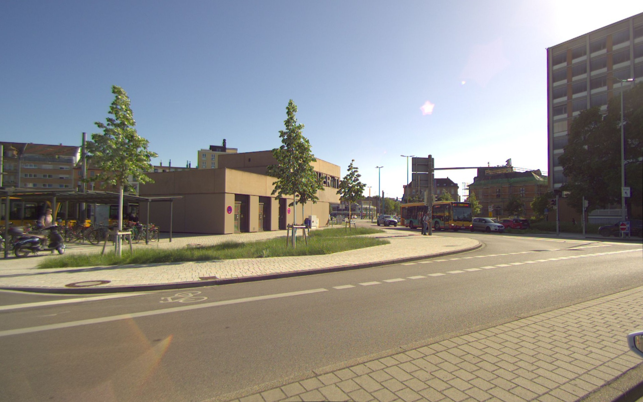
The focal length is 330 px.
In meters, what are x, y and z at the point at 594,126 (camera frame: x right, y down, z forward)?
(36.37, -9.95, 44.31)

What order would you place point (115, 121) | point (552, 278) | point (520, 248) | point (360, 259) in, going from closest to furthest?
point (552, 278), point (360, 259), point (115, 121), point (520, 248)

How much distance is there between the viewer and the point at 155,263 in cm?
979

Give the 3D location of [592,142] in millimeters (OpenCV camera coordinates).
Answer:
(34901, -7553, 42915)

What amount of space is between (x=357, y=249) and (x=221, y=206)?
537 inches

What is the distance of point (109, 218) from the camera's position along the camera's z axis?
94.6 feet

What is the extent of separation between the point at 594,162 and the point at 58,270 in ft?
176

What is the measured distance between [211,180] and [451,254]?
17.7 meters

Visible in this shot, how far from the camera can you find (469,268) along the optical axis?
28.2 ft

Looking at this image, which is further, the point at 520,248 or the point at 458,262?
the point at 520,248

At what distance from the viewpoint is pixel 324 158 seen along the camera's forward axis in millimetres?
39104

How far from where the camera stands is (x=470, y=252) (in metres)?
12.3

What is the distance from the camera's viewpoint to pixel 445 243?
1549 centimetres

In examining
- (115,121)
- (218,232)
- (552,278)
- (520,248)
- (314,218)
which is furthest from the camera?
(314,218)

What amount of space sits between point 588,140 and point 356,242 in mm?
44668

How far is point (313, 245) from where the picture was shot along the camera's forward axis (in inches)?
498

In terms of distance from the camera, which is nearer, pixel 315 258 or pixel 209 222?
pixel 315 258

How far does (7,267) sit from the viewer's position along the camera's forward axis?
9.49 metres

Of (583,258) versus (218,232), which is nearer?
(583,258)

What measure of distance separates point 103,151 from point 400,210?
38.0m

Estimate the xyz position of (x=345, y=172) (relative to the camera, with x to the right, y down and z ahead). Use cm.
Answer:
(173, -249, 2710)

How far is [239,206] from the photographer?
2438cm

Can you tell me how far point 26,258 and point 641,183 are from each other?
178 ft
